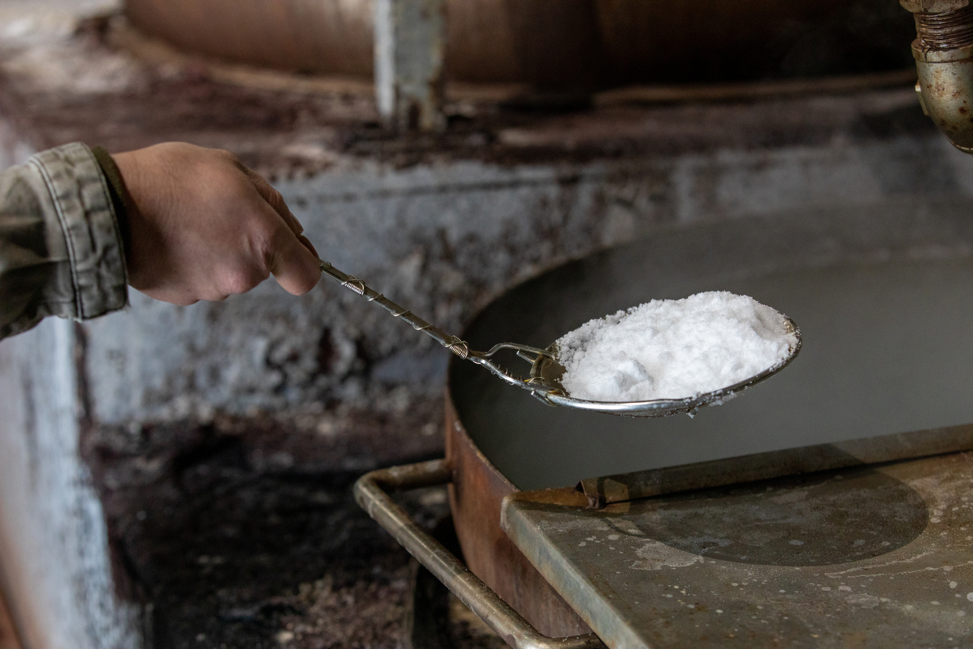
<question>what depth is the ladle handle near (397, 309) at
No need to be exact. Answer in a sentence.</question>
<answer>The camera is separated from the ladle handle near (397, 309) by 0.79 m.</answer>
<question>need distance the spot at (127, 254) to the wire-wrapped handle near (446, 336)
No need to be exact. Answer in a sentence.</question>
<answer>The 3D distance between the spot at (127, 254) and the wire-wrapped handle near (446, 336) comes to 0.20 m.</answer>
<question>Checking: how far is the spot at (166, 171) from my camera right now? No need to be exact. Answer in a sentence.</question>
<answer>Looking through the camera, the spot at (166, 171) is about 0.76 m away.</answer>
<question>Estimate the true distance between the ladle handle near (397, 309) and the metal ladle near (552, 369). No need to be exact. Answer in a sentence.</question>
<answer>A straight line from the ladle handle near (397, 309) to the metal ladle near (552, 369) would be 0.10 m long.</answer>
<question>Does the spot at (943, 25) fall at a range of less than 1 m from the camera? True or false?</question>
<answer>true</answer>
<question>Camera distance of the wire-wrapped handle near (446, 336)? No need to be exact. Answer in a sentence.</question>
<answer>The camera is separated from the wire-wrapped handle near (446, 336) by 0.78 m.</answer>
<question>Along the viewing direction, how far away is the metal ladle? No need to be exact. Answer in a sentence.</question>
<answer>From where the picture was taken, the metal ladle is about 0.77 m away.</answer>
<question>What's the distance from my viewpoint to the spot at (127, 254)? No need to be exact. Answer in a sentence.</question>
<answer>The camera sees the spot at (127, 254) at a depth of 0.77 m.</answer>
